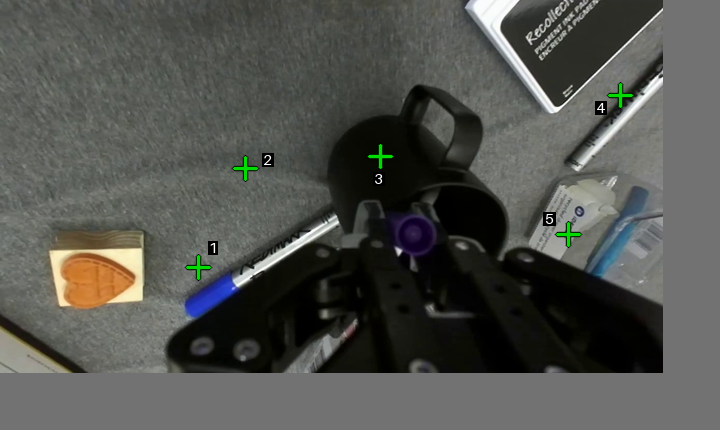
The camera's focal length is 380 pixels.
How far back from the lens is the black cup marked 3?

8.7 inches

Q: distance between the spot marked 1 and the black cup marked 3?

7.1 inches

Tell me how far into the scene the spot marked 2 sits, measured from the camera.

10.4 inches

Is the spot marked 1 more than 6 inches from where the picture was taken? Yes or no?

yes

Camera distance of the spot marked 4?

13.1 inches

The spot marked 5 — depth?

14.0 inches

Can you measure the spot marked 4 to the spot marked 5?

5.1 inches

